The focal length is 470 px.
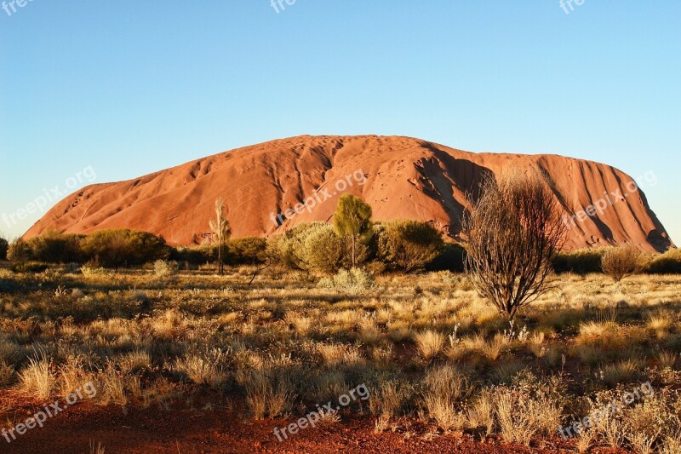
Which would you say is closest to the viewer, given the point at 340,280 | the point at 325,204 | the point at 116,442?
the point at 116,442

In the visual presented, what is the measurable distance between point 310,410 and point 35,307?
11422 millimetres

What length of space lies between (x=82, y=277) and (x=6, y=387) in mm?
18460

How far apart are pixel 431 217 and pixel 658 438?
2492 inches

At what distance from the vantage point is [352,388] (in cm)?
670

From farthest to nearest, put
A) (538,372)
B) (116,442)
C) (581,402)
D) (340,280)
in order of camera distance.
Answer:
(340,280) → (538,372) → (581,402) → (116,442)

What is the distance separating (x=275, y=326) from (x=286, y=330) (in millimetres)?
884

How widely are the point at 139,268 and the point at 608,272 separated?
3400 centimetres

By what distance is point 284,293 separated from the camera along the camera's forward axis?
19.3 meters

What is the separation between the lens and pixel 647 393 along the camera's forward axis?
233 inches

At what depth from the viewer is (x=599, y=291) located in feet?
70.2

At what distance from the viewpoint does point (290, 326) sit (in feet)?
40.0

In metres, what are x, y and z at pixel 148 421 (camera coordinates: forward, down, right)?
(5.61, 2.31, -2.28)

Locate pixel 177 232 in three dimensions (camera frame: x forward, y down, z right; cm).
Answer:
(7875, 99, -2720)

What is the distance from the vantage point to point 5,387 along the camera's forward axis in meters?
6.69

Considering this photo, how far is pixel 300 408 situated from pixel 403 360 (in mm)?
3269

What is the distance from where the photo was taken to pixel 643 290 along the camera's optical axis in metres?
21.0

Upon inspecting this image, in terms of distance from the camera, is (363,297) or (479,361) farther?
(363,297)

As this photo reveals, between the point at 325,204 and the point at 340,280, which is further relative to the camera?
the point at 325,204

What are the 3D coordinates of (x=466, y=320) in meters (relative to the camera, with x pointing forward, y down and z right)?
(11.83, 2.35, 3.17)

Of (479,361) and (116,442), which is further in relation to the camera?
(479,361)

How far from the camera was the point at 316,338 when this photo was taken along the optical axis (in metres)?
10.6

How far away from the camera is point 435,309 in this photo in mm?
14086
